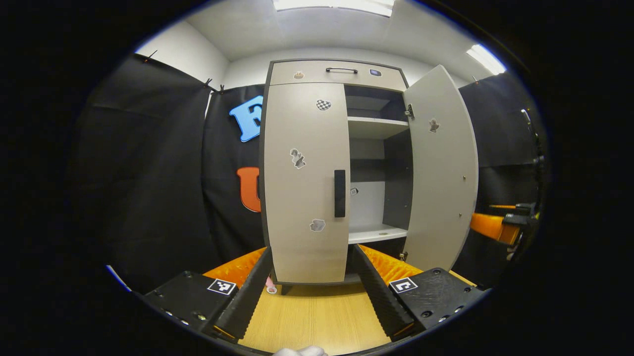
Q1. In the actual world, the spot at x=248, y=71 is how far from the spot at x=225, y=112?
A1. Roughly 655mm.

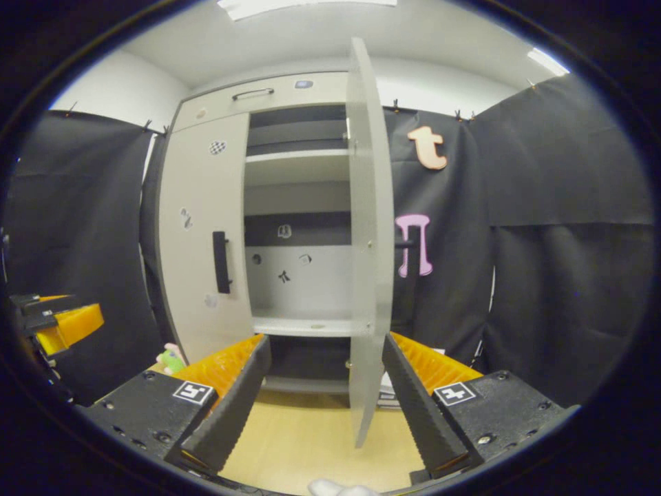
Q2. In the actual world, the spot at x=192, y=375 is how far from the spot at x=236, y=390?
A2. Roughly 26mm.

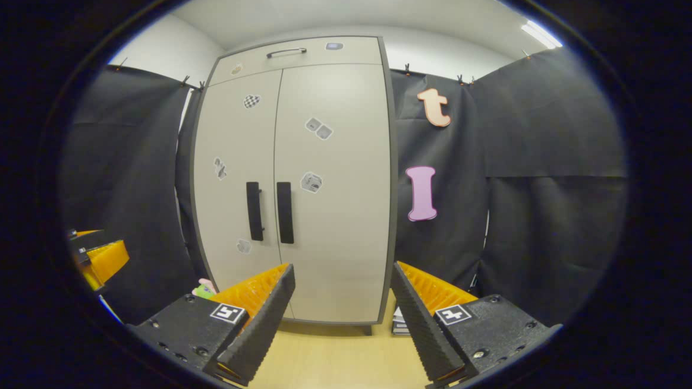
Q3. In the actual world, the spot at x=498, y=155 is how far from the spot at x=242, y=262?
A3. Roughly 1268mm.

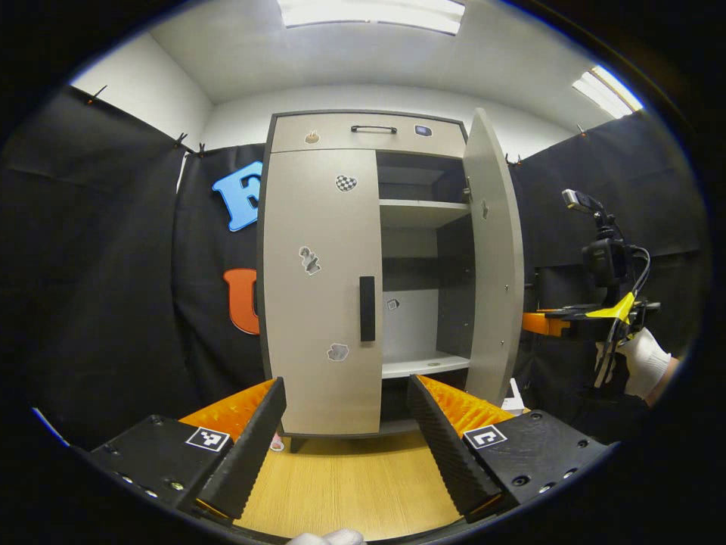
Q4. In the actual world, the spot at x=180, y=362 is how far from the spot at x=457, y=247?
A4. Roughly 1244mm.

